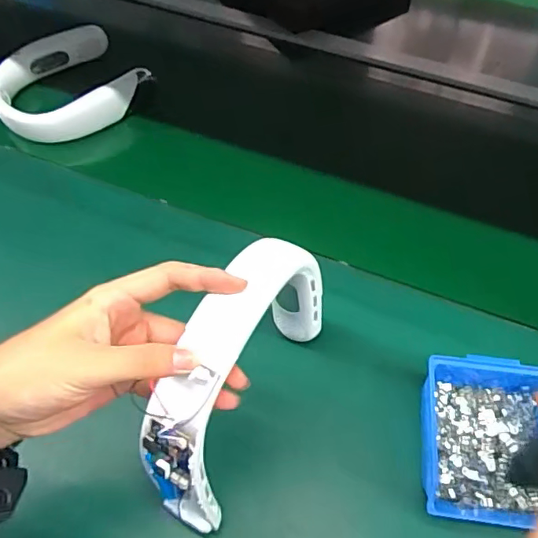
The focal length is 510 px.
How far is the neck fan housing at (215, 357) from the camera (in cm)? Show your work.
Endpoints: (302, 248), (167, 511)
Physical size ≈ 23.7 cm
Size in the image = √((302 - 167)² + (511 - 248)²) = 296 px
Distance = focal length · physical size / size in the image = 510 · 23.7 / 296 = 40.8 cm
